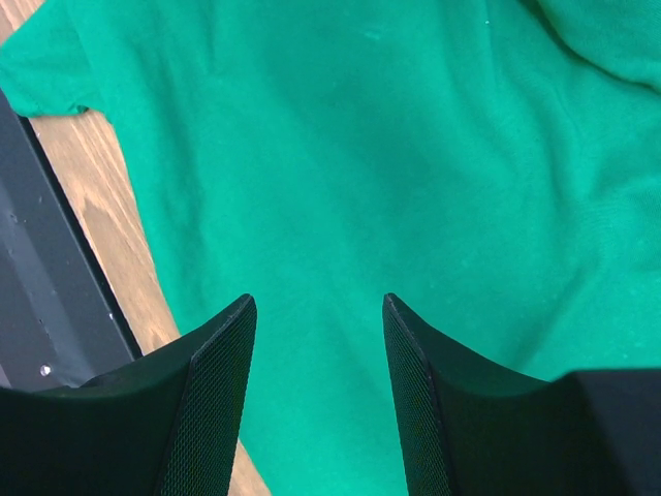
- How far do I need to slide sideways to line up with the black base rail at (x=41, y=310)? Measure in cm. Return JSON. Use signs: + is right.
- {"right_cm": -21.9}
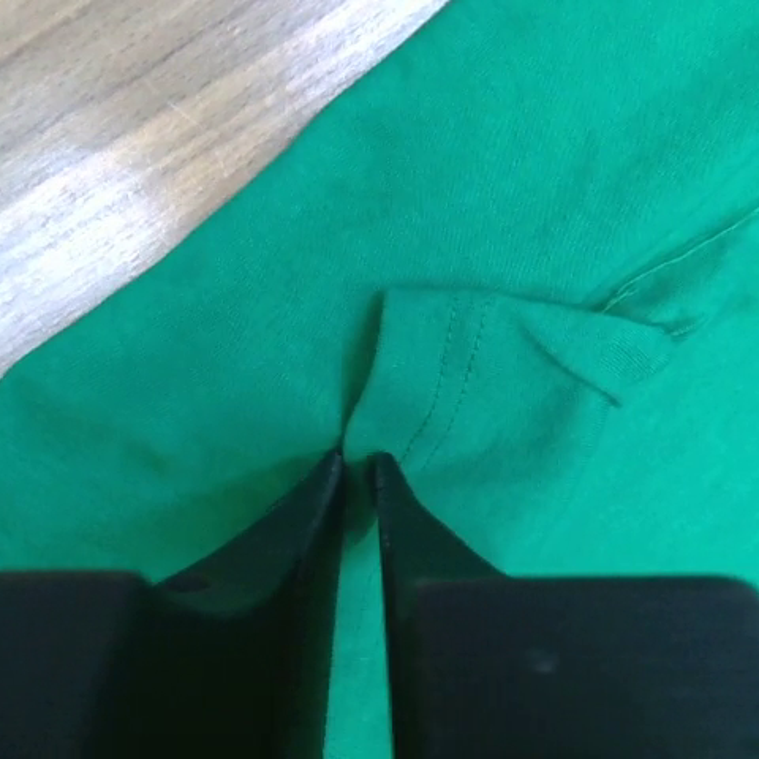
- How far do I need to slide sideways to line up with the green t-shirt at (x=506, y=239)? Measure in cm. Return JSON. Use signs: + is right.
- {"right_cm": 3.6}
